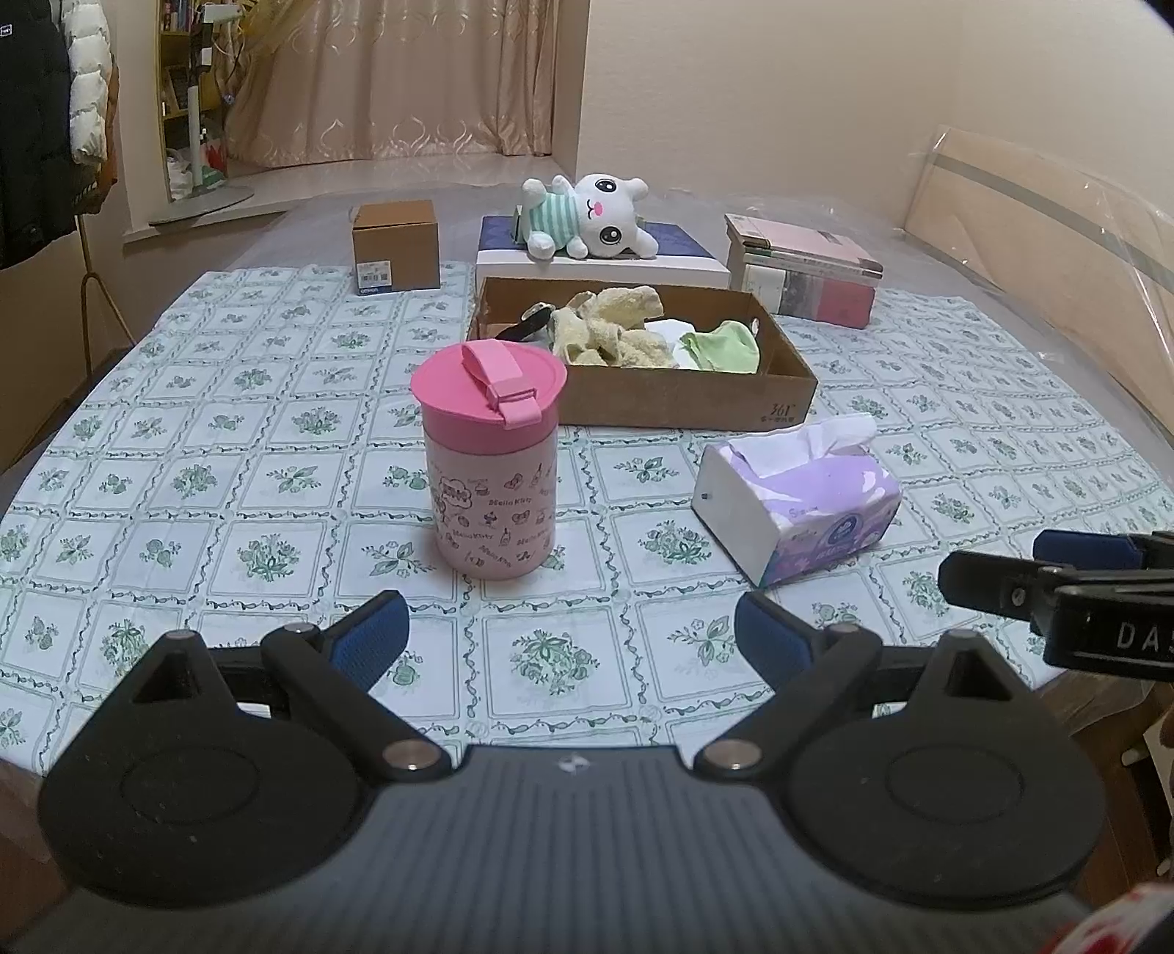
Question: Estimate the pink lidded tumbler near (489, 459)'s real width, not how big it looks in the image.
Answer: 3.1 inches

